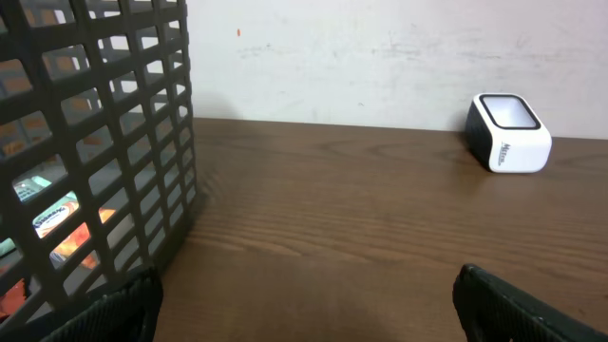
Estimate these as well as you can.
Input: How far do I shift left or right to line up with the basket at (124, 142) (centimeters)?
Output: For the basket at (124, 142): 11.9 cm to the left.
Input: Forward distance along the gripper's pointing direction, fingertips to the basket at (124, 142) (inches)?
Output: Looks like 4.7 in.
